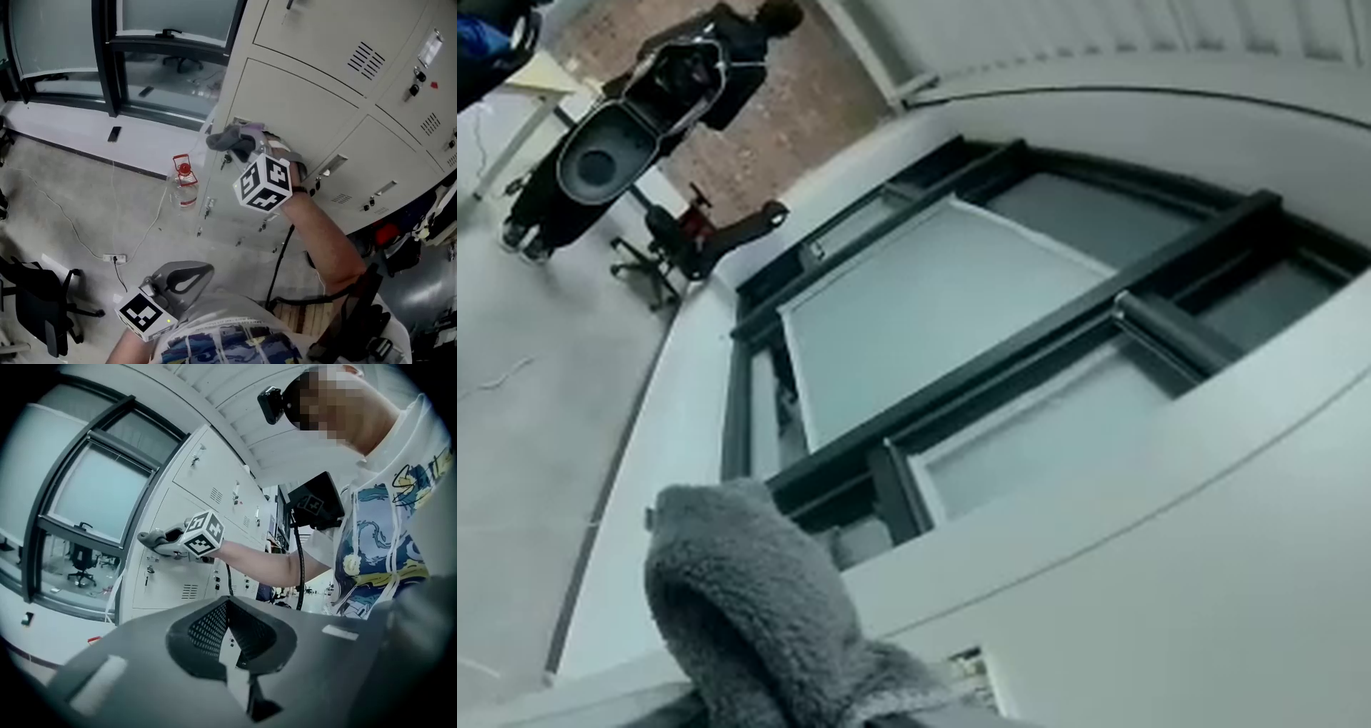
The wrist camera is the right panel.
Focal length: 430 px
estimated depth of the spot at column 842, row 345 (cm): 211.3
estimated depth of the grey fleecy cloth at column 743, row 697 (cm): 6.6
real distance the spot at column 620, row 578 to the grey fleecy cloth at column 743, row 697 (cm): 125.9
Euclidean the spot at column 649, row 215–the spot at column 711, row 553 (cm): 339.6
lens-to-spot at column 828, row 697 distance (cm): 6.8
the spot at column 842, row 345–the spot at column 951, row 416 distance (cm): 95.4
